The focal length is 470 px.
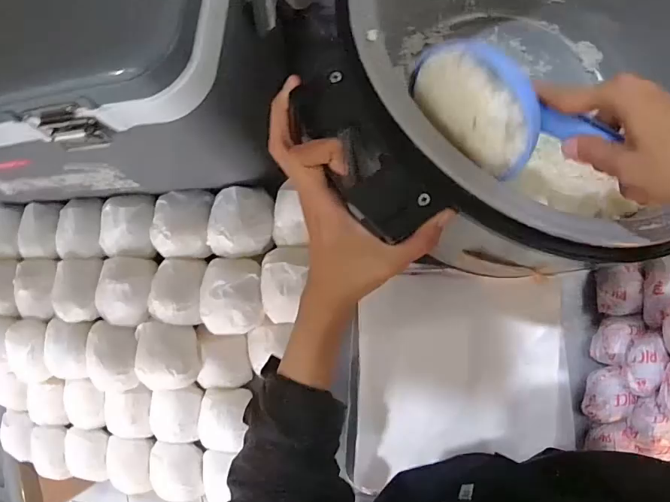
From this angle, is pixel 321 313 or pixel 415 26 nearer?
pixel 321 313

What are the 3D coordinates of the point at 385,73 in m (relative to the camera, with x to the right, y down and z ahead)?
(0.030, -0.115, 0.283)

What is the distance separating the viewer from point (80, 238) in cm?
52.4

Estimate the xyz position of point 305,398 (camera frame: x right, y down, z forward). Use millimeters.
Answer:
(-25, 114, 349)

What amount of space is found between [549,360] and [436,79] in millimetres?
404

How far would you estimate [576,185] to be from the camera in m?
0.406

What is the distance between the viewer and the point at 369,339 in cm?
56.0

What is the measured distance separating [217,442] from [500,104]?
495 millimetres

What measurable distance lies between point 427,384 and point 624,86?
42.7cm

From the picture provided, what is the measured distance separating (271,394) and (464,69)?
27.9 centimetres

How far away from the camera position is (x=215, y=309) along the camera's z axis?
0.497 meters

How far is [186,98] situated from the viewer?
273mm

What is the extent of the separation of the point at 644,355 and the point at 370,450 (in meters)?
0.362

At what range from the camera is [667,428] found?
0.433m

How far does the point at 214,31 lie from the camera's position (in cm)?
27.7

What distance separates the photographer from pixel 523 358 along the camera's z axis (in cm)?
53.2

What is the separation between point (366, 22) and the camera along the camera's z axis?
0.282 m

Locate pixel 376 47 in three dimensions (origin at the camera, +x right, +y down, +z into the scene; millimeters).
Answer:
(25, -133, 283)

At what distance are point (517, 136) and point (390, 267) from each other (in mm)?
119
